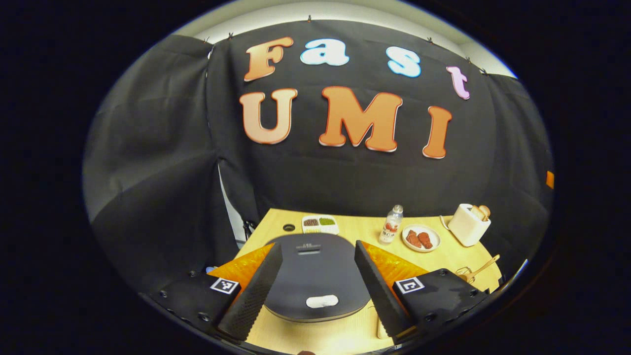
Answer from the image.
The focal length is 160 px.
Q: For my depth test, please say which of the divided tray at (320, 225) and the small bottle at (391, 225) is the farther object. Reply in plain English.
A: Out of the divided tray at (320, 225) and the small bottle at (391, 225), the one further from the camera is the divided tray.
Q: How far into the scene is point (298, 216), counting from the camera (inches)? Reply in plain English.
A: The camera's distance to point (298, 216) comes out to 28.5 in.
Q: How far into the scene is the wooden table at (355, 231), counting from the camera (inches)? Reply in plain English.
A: The camera is separated from the wooden table at (355, 231) by 23.9 in.
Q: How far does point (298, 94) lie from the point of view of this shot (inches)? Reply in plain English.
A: In this image, the depth of point (298, 94) is roughly 21.5 in.
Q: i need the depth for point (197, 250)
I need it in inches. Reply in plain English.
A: Point (197, 250) lies at roughly 24.4 in from the camera.
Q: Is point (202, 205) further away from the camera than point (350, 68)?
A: Yes
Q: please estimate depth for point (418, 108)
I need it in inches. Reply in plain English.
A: The camera's distance to point (418, 108) comes out to 20.2 in.
